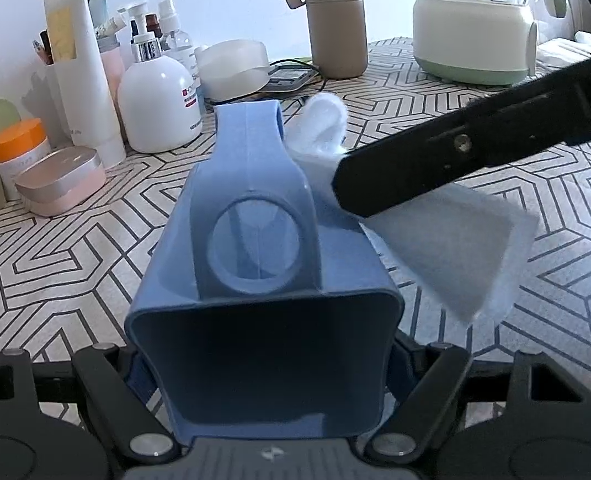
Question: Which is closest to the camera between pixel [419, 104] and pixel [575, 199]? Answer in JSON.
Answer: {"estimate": "pixel [575, 199]"}

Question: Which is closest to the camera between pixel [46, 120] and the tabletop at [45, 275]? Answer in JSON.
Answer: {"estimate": "tabletop at [45, 275]"}

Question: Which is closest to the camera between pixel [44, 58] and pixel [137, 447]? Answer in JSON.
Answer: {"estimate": "pixel [137, 447]"}

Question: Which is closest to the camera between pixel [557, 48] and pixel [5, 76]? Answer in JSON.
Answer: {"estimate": "pixel [5, 76]"}

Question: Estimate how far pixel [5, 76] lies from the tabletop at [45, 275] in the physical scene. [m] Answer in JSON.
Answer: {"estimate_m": 0.294}

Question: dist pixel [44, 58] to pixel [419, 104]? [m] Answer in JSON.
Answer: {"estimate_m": 0.399}

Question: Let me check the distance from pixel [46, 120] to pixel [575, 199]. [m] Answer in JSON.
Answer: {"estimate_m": 0.512}

